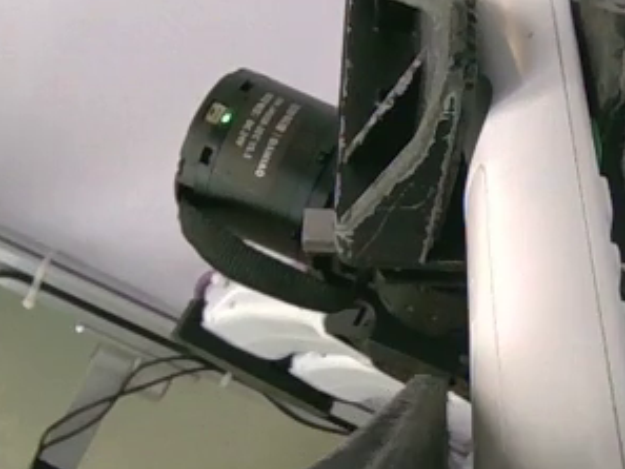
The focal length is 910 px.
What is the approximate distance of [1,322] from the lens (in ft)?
2.531

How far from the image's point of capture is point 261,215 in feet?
1.028

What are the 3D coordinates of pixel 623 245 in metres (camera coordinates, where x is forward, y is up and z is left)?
(0.187, -0.002, -0.067)

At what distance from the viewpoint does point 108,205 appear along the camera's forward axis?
73.9cm

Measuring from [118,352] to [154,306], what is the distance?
45mm

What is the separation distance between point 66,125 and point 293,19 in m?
0.181

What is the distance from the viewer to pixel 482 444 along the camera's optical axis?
0.121 meters

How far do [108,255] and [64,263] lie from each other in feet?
0.103

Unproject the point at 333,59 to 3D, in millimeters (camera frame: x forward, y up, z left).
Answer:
(679, 125, -19)

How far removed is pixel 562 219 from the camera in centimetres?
13.1

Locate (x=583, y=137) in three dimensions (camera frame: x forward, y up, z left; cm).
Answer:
(14.0, 1.6, -4.3)

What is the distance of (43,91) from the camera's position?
71.2 centimetres

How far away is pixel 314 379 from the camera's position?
563mm

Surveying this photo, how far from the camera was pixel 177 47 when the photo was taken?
0.689 meters

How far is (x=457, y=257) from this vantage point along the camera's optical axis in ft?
0.686

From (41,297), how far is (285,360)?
0.841 ft
